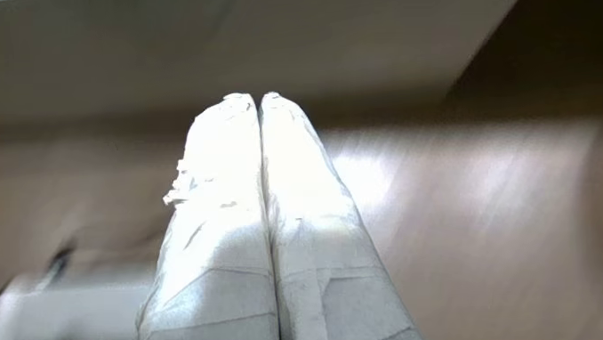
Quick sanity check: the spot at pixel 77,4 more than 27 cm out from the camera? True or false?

true

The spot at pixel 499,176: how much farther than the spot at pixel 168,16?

The depth of the spot at pixel 499,176 exceeds that of the spot at pixel 168,16 by 44.2 cm.

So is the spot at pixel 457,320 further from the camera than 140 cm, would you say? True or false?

false

